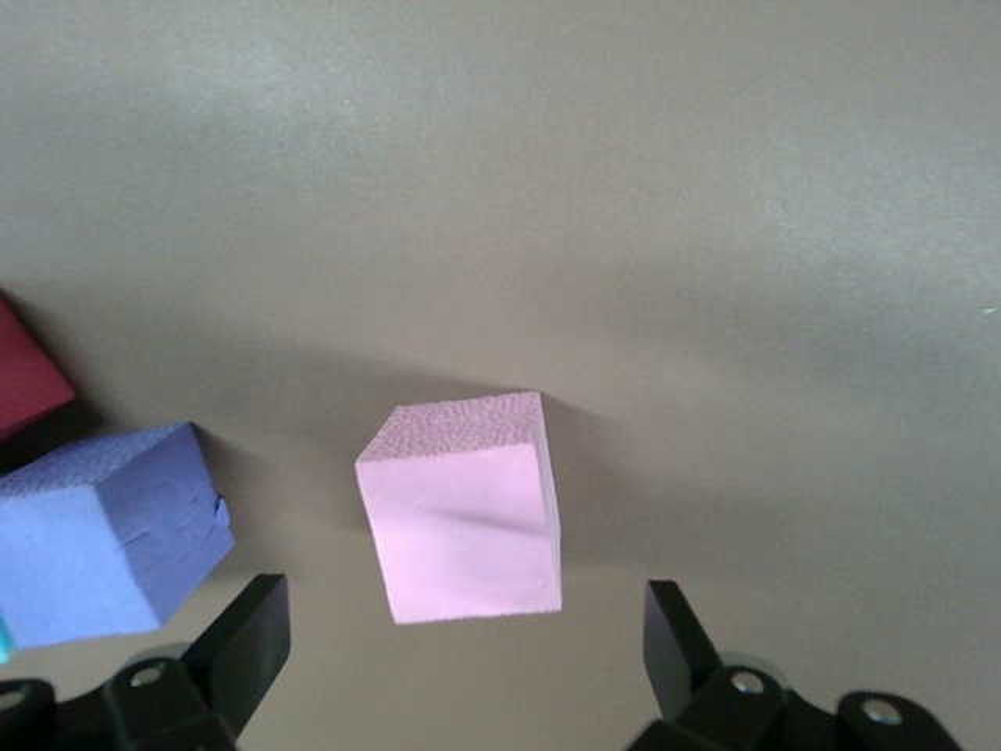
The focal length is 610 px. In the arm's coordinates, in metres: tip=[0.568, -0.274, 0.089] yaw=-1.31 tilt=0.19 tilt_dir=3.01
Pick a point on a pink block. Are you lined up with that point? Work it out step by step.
Pink block: pixel (457, 485)
Going straight down, the gripper lands at: (482, 540)
Offset right in the picture ≈ -0.008 m
Offset up in the picture ≈ 0.020 m
Picture right, in the arm's axes = (cos(yaw), sin(yaw)) = (cos(-1.31), sin(-1.31)) = (0.258, -0.966)
Picture up, in the arm's axes = (-sin(yaw), cos(yaw)) = (0.966, 0.258)
Move = offset right × picture right + offset up × picture up = -0.008 × (0.258, -0.966) + 0.020 × (0.966, 0.258) = (0.017, 0.013) m
Target = tip + move = (0.568, -0.274) + (0.017, 0.013) = (0.585, -0.261) m
Distance to move = √(0.017² + 0.013²) = 0.021 m
Lined up (within 0.02 m)? 0.021 ≥ 0.02, so no
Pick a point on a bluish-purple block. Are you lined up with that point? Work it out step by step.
Bluish-purple block: pixel (116, 523)
Going straight down, the gripper lands at: (482, 540)
Offset right in the picture ≈ -0.134 m
Offset up in the picture ≈ -0.001 m
Picture right, in the arm's axes = (cos(yaw), sin(yaw)) = (cos(-1.31), sin(-1.31)) = (0.258, -0.966)
Picture up, in the arm's axes = (-sin(yaw), cos(yaw)) = (0.966, 0.258)
Move = offset right × picture right + offset up × picture up = -0.134 × (0.258, -0.966) + (-0.001) × (0.966, 0.258) = (-0.036, 0.129) m
Target = tip + move = (0.568, -0.274) + (-0.036, 0.129) = (0.532, -0.145) m
Distance to move = √((-0.036)² + 0.129²) = 0.134 m
Lined up (within 0.02 m)? 0.134 ≥ 0.02, so no
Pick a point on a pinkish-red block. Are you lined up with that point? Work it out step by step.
Pinkish-red block: pixel (33, 387)
Going straight down, the gripper lands at: (482, 540)
Offset right in the picture ≈ -0.190 m
Offset up in the picture ≈ 0.039 m
Picture right, in the arm's axes = (cos(yaw), sin(yaw)) = (cos(-1.31), sin(-1.31)) = (0.258, -0.966)
Picture up, in the arm's axes = (-sin(yaw), cos(yaw)) = (0.966, 0.258)
Move = offset right × picture right + offset up × picture up = -0.190 × (0.258, -0.966) + 0.039 × (0.966, 0.258) = (-0.011, 0.194) m
Target = tip + move = (0.568, -0.274) + (-0.011, 0.194) = (0.557, -0.080) m
Distance to move = √((-0.011)² + 0.194²) = 0.194 m
Lined up (within 0.02 m)? 0.194 ≥ 0.02, so no
